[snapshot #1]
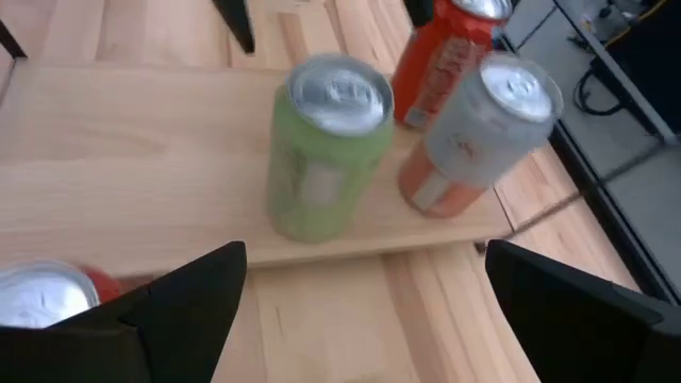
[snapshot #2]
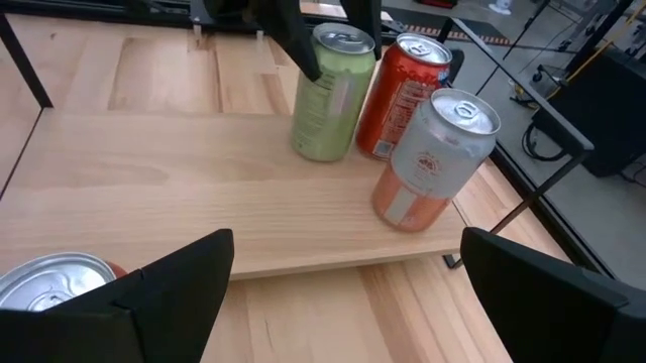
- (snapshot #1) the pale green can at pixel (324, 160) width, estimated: 65 mm
